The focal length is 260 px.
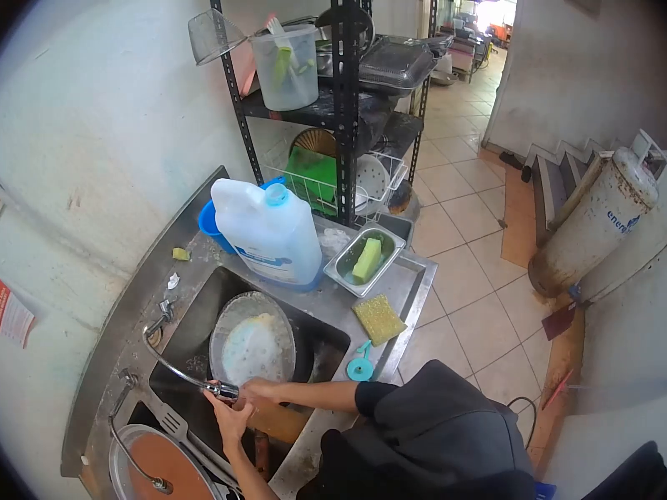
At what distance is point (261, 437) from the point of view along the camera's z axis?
0.511 metres

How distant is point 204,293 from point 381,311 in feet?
1.703

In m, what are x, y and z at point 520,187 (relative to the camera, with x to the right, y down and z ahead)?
(1.668, -0.565, 1.798)

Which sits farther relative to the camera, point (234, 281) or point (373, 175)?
point (373, 175)

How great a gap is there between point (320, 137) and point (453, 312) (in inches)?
47.06

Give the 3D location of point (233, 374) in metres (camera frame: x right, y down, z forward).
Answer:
(-0.342, 0.420, 0.752)

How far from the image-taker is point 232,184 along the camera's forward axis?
437mm

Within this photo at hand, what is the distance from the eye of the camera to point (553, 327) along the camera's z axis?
1.169 m

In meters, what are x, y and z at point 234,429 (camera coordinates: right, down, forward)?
(-0.203, 0.357, 0.393)

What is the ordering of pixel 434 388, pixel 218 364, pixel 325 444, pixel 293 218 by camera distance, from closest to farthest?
pixel 434 388 < pixel 325 444 < pixel 293 218 < pixel 218 364

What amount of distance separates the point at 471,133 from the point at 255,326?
109.59 inches

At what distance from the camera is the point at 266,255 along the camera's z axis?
1.618 ft

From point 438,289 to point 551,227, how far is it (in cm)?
99.5

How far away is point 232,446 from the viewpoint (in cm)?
36.8

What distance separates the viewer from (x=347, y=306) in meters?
0.613

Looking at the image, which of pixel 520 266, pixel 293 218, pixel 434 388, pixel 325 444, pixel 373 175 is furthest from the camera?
pixel 520 266

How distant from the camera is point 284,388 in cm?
48.9

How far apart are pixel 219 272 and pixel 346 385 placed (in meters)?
0.498

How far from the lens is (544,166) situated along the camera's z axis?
1687 mm

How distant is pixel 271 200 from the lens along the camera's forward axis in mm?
416

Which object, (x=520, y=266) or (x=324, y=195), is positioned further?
(x=520, y=266)

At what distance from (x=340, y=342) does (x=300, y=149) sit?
2.517 feet

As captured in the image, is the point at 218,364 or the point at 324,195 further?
the point at 324,195
